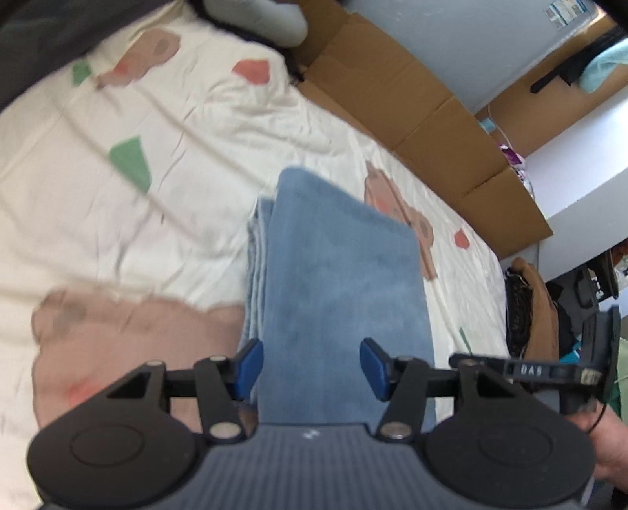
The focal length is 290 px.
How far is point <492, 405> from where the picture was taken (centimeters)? 6.2 centimetres
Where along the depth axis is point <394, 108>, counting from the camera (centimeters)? 58.3 centimetres
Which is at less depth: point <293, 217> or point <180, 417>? Point <180, 417>
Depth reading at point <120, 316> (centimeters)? 19.8 centimetres
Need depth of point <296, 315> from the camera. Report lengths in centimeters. 22.0 centimetres
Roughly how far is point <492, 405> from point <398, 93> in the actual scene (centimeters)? 69.2 centimetres
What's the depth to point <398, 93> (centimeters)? 55.3 centimetres
